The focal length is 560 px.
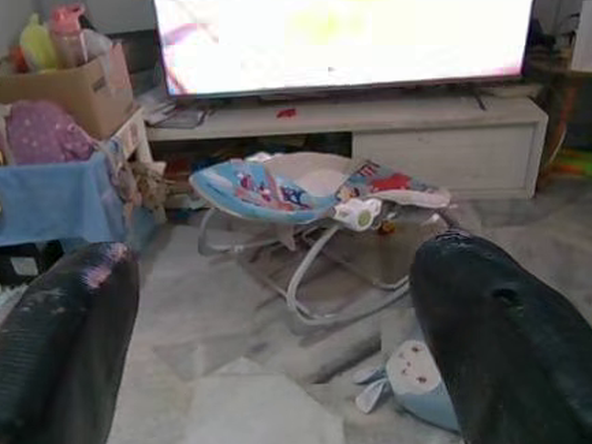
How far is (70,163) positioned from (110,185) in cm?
11.2

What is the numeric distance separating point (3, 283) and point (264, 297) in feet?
2.519

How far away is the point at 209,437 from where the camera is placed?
3.494 ft

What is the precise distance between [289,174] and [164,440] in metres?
0.755

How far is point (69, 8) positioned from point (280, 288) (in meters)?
0.862

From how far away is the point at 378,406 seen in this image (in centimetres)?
111.5

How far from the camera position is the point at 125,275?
88 millimetres

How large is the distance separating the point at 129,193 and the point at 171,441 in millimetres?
694

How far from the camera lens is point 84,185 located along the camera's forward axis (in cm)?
128.2

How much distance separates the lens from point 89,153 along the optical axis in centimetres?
131.8

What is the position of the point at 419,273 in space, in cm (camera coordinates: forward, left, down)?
(10.1, -2.1, 0.9)

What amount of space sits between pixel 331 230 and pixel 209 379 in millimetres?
420

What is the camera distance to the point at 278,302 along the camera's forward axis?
1421 mm

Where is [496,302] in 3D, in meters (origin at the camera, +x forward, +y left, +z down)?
(0.076, -0.026, 0.011)

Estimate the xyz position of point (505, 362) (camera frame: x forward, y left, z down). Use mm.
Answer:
(72, -26, 18)

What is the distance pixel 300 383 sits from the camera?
1178 millimetres

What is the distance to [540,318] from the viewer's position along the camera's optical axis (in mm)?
70

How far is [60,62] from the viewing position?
1.358 metres
